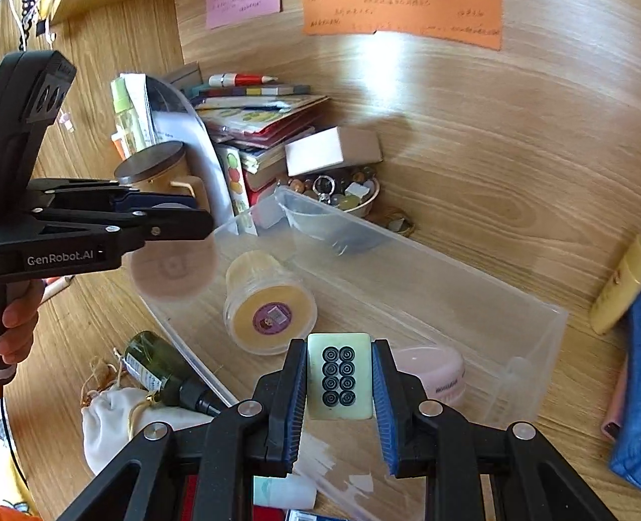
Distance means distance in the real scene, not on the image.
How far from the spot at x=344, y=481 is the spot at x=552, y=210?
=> 27.7 cm
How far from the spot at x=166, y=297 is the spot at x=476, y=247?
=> 28.8 cm
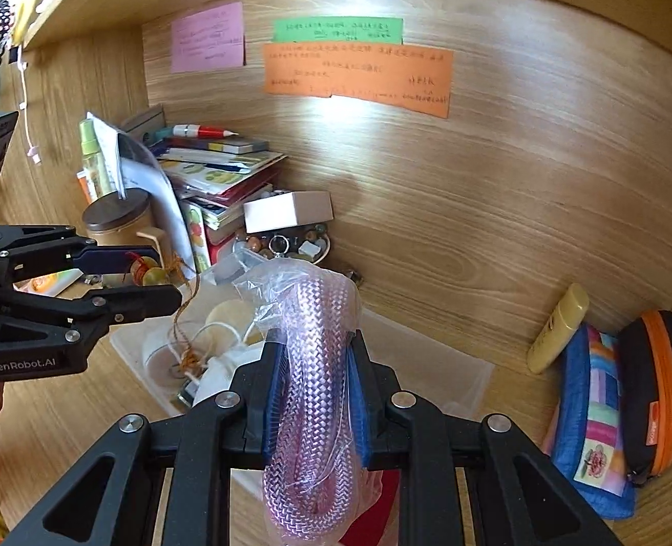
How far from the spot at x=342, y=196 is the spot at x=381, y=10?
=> 20.1 cm
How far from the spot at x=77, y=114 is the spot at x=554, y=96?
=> 56.1 cm
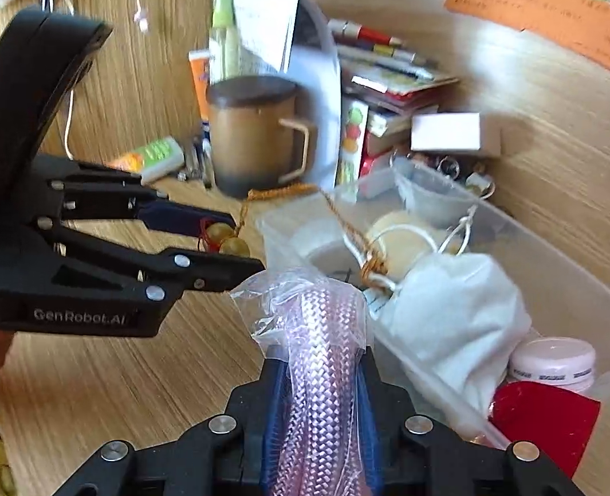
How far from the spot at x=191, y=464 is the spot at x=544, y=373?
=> 17.7 cm
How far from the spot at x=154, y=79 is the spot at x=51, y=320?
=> 37.9 cm
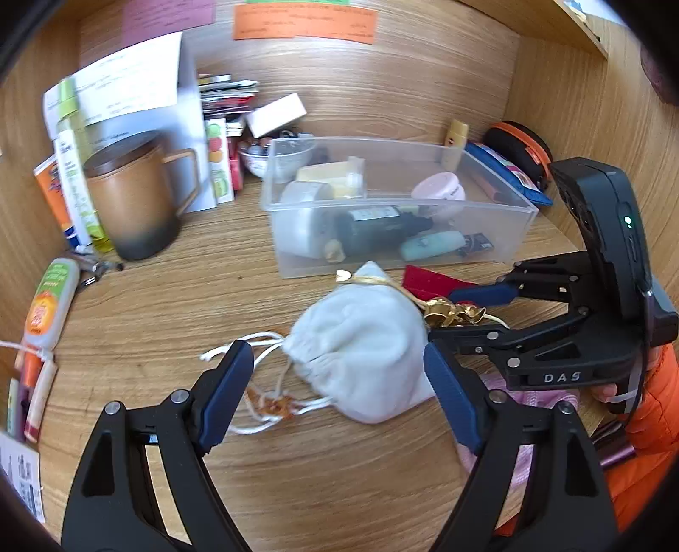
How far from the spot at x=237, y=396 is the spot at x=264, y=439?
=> 5.9 cm
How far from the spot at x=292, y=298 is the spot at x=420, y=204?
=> 11.8 cm
